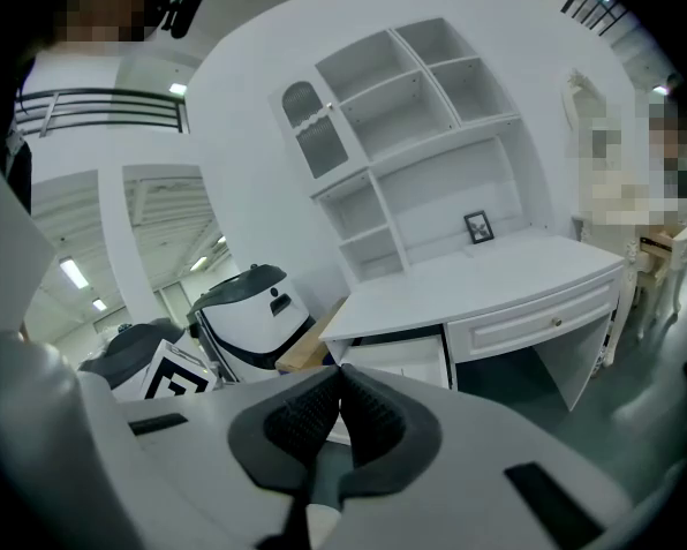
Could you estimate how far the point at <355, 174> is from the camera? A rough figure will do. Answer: roughly 68 centimeters
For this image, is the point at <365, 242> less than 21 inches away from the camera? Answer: nope
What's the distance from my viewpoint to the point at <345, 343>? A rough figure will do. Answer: roughly 66 centimeters
